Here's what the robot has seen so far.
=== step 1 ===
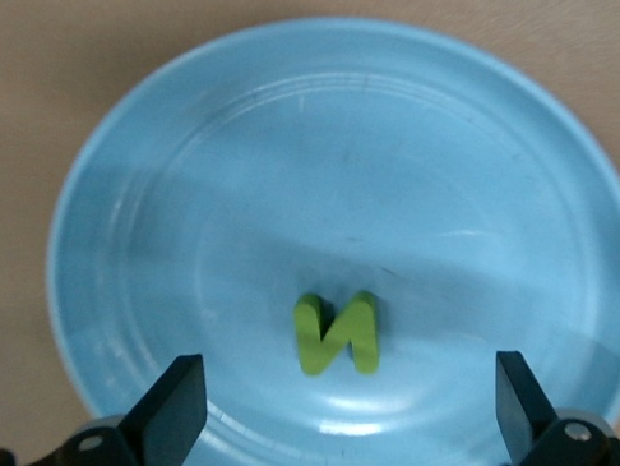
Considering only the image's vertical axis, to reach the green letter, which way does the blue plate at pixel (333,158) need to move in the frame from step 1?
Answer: Down
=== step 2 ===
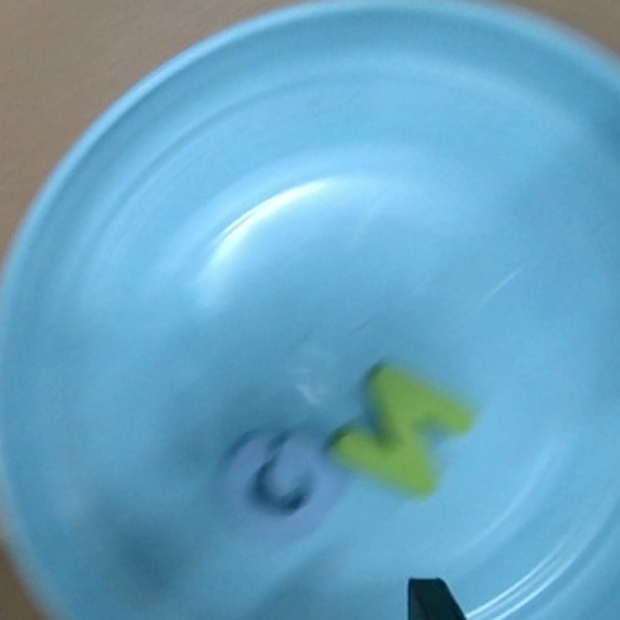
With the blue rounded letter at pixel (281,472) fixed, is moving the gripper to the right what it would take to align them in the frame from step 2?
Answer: Yes
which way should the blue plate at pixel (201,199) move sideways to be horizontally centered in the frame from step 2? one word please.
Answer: Right
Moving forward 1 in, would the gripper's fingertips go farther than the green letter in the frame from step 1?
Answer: Yes
